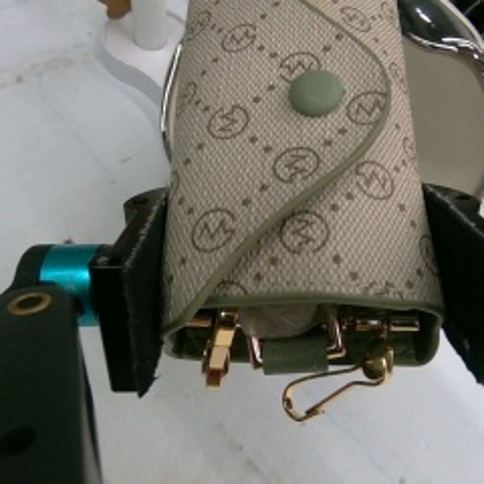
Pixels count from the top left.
Compared with the grey-green snap button, is the beige monogram-patterned fabric key pouch down or up in the picture?
Down
With an aperture of 1 in, is the gripper too narrow for the grey-green snap button?
No
Without touching the camera, which way should the grey-green snap button be moved sideways so that it's centred horizontally in the frame?
Left
